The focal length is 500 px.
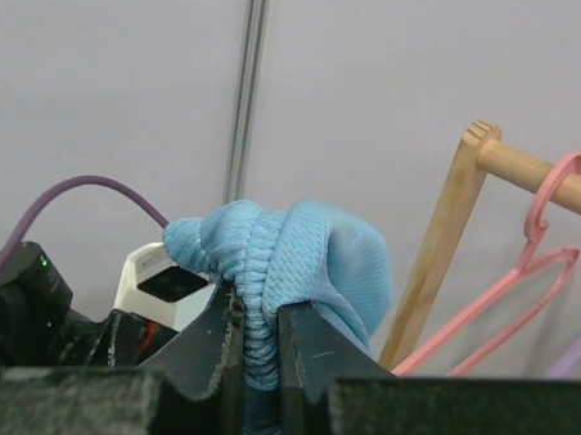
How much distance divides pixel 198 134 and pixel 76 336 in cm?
63.3

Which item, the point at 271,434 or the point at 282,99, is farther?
the point at 282,99

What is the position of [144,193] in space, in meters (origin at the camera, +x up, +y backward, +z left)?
(0.046, -0.944, 0.277)

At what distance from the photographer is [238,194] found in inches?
42.48

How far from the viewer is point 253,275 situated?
0.391 feet

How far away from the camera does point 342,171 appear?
34.86 inches

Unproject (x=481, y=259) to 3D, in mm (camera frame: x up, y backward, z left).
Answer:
(-61, -730, -273)

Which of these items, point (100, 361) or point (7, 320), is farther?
point (7, 320)

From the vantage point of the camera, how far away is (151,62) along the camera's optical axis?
0.832 metres

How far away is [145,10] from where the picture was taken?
786 mm

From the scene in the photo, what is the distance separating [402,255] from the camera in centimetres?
83.6

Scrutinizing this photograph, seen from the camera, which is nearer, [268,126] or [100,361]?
[100,361]

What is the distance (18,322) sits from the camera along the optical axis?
355mm

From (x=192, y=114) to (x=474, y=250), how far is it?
1.783 ft

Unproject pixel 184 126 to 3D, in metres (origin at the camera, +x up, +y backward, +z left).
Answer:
(0.170, -0.930, 0.198)

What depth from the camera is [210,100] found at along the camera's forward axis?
3.078ft

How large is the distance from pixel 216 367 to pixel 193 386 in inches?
0.40

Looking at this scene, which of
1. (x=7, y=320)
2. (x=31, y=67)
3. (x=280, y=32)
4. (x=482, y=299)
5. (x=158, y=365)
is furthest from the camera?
(x=280, y=32)

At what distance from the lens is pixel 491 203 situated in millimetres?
699

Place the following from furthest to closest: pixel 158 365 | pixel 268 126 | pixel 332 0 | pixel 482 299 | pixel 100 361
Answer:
pixel 268 126
pixel 332 0
pixel 482 299
pixel 100 361
pixel 158 365

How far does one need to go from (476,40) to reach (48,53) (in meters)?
0.604

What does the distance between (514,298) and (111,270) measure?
2.374ft

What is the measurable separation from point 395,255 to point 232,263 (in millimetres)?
747
